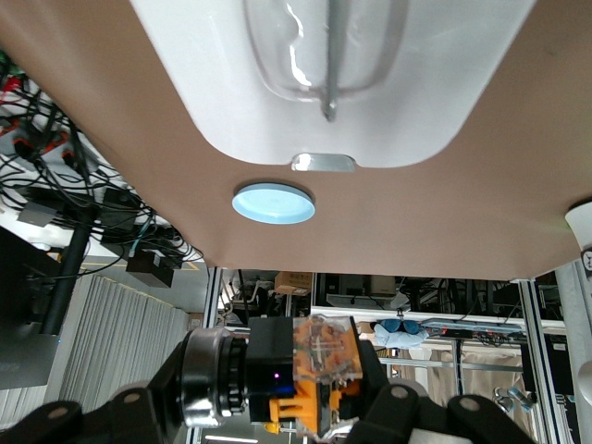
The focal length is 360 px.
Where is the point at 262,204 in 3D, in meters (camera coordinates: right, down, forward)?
(-0.083, -0.043, 0.829)

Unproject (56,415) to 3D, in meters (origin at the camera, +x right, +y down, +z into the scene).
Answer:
(-0.068, 0.054, 0.100)

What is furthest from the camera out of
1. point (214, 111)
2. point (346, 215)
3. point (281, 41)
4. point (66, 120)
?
point (346, 215)

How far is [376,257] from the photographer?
1.17 m

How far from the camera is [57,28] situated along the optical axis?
419mm

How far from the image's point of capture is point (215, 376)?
12.2 cm

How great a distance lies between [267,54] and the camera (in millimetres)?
247

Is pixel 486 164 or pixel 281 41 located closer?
pixel 281 41

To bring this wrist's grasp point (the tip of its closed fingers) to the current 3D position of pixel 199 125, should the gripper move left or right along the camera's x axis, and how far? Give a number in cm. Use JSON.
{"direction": "left", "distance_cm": 7.9}

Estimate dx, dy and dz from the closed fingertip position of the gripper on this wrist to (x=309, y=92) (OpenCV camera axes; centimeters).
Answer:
(2.0, -16.2, 11.6)

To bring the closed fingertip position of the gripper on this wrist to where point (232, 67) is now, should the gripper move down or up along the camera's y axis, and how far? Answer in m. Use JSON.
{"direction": "up", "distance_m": 0.173}

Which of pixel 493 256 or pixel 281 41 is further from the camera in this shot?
pixel 493 256

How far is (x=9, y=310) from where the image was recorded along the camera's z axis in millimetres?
800

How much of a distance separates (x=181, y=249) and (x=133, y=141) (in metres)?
0.61

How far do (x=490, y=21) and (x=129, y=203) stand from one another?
2.805 feet

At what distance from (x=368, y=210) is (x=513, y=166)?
0.31 m

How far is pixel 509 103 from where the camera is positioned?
480 millimetres

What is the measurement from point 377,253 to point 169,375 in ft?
3.47

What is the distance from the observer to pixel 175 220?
97.9cm

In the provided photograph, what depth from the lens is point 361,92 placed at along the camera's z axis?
274mm

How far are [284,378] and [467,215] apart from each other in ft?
2.68

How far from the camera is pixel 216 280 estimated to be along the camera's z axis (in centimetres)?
141.5

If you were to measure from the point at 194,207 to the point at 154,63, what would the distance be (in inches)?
18.39

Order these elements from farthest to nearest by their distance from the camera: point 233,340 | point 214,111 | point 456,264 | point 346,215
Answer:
point 456,264 → point 346,215 → point 214,111 → point 233,340

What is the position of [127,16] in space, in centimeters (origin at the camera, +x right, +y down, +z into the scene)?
(-19.2, -23.3, 39.8)

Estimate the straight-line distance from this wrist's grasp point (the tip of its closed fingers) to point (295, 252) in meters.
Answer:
1.01

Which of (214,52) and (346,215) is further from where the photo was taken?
(346,215)
